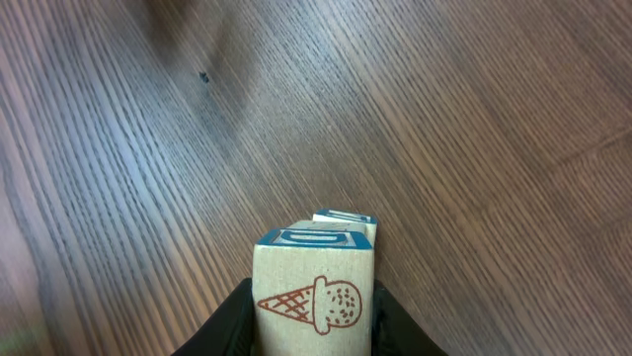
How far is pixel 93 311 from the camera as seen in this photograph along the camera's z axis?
0.680ft

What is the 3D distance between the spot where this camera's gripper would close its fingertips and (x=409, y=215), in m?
0.09

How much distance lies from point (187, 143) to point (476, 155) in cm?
16.4

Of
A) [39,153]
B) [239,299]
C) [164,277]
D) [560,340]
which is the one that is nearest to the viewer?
[239,299]

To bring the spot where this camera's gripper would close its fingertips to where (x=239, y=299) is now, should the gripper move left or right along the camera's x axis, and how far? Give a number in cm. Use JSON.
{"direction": "left", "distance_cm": 1.8}

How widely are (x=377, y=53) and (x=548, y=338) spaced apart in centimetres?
16.9

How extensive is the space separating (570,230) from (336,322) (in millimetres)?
144

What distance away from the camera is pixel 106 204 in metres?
0.21

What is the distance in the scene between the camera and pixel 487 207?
0.16 meters

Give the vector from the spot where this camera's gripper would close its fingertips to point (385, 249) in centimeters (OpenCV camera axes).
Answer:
(3.9, 0.4, 7.8)

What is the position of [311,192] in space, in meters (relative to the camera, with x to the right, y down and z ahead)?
(-0.001, 0.009, 0.180)

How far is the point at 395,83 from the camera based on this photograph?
17.3cm

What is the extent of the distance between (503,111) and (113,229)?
0.24 metres

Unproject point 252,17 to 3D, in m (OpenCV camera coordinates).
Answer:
(-0.036, -0.095, 0.189)

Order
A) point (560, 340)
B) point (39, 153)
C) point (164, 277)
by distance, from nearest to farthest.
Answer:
point (560, 340) → point (164, 277) → point (39, 153)

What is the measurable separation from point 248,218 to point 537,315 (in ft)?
0.52

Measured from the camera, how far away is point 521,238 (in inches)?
6.28

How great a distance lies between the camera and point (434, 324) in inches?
6.58

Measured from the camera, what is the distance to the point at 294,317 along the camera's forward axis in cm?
7.8

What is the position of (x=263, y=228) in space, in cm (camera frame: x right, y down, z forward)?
(-2.9, 3.0, 18.6)

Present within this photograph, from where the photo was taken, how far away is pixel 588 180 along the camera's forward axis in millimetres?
154

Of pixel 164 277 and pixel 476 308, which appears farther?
pixel 164 277

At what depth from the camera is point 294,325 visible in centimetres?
7.8

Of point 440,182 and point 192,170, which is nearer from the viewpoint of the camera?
point 440,182

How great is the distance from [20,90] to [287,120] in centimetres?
19.5

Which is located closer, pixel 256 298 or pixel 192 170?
pixel 256 298

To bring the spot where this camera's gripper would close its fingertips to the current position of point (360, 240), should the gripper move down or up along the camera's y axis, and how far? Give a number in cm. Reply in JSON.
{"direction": "up", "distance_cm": 1.8}
